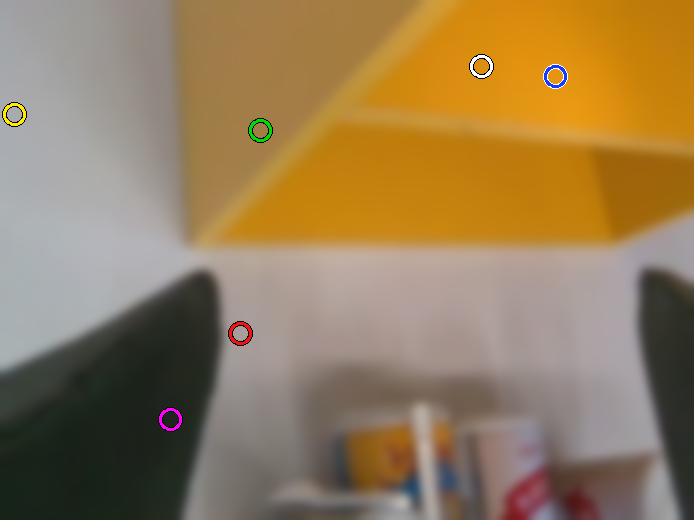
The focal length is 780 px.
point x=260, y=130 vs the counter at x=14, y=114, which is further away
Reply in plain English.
The counter at x=14, y=114 is the farther one.

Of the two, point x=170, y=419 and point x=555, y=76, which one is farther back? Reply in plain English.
That would be point x=555, y=76.

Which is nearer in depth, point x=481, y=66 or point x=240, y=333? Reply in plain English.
Point x=481, y=66 is closest.

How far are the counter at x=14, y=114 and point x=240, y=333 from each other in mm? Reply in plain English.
approx 174 millimeters

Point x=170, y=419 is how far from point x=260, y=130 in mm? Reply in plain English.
Straight line: 249 millimeters.

